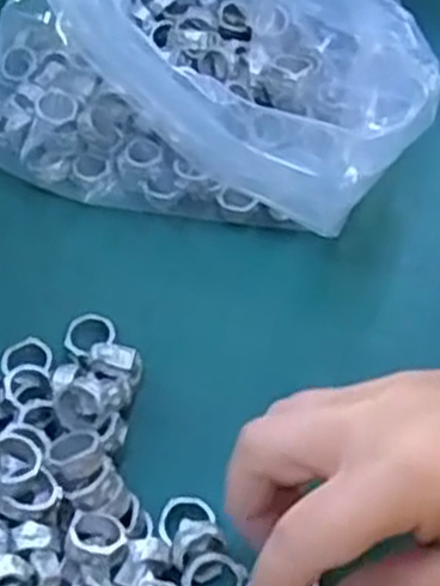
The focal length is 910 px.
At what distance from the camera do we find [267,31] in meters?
0.489

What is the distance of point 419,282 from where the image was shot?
432 mm

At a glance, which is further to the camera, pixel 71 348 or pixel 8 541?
pixel 71 348

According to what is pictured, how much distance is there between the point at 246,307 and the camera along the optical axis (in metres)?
0.427

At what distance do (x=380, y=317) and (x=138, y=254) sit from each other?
119mm

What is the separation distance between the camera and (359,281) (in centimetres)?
43.2

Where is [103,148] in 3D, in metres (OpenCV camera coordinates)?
(-0.060, -0.074, 0.463)

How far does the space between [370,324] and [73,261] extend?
0.469 feet

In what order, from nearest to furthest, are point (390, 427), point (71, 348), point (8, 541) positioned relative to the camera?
point (390, 427)
point (8, 541)
point (71, 348)

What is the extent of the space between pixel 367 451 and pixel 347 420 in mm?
16

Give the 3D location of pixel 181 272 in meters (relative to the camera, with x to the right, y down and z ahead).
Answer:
(-0.019, -0.010, 0.435)

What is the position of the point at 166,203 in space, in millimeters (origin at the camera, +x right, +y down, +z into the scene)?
(-27, -45, 453)

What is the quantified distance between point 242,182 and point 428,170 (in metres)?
0.098

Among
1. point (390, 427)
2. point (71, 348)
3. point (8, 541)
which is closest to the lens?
point (390, 427)

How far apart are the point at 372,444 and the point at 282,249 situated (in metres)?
0.175

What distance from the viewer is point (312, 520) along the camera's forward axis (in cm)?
27.7

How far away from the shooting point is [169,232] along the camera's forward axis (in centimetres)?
44.9

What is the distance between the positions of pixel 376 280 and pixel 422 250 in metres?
0.031

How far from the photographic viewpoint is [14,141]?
470 mm

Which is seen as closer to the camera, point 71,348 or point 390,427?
point 390,427

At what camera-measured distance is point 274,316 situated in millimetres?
424

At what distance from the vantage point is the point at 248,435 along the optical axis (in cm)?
29.8
